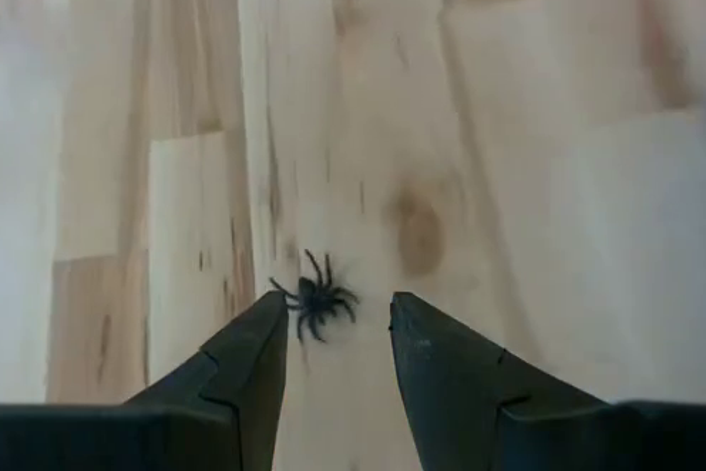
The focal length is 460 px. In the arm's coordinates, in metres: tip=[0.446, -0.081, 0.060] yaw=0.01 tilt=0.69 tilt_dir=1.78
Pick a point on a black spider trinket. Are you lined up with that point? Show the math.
Black spider trinket: at (313, 296)
Going straight down, the gripper lands at: (359, 343)
Error right in the picture ≈ -0.017 m
Error up in the picture ≈ 0.017 m
Picture right, in the arm's axes = (cos(yaw), sin(yaw)) = (cos(0.01), sin(0.01)) = (1.000, 0.010)
Picture up, in the arm's axes = (-sin(yaw), cos(yaw)) = (-0.010, 1.000)
Move = error right × picture right + error up × picture up = -0.017 × (1.000, 0.010) + 0.017 × (-0.010, 1.000) = (-0.017, 0.017) m
Goal = tip + move = (0.446, -0.081) + (-0.017, 0.017) = (0.429, -0.064) m
Distance to move = √((-0.017)² + 0.017²) = 0.024 m
Lined up (within 0.02 m)? 0.024 ≥ 0.02, so no
